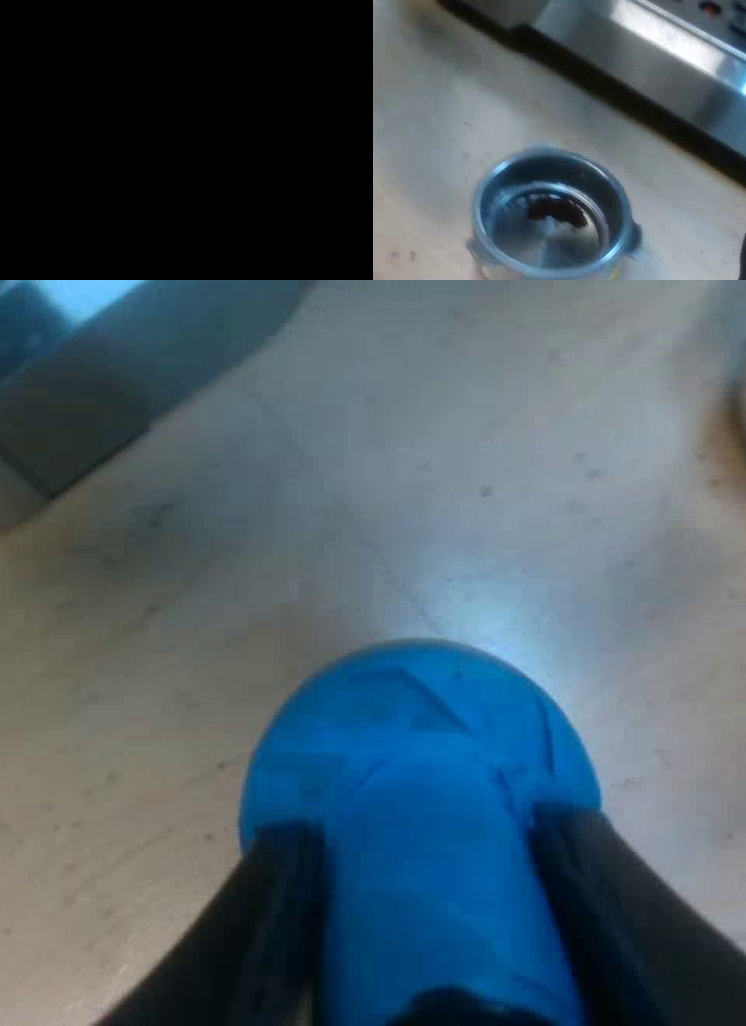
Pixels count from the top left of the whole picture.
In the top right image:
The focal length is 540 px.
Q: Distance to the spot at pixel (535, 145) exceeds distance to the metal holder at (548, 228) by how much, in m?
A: 0.048
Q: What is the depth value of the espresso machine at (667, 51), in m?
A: 0.242
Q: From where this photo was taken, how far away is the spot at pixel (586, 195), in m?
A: 0.217
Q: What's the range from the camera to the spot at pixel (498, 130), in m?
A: 0.269
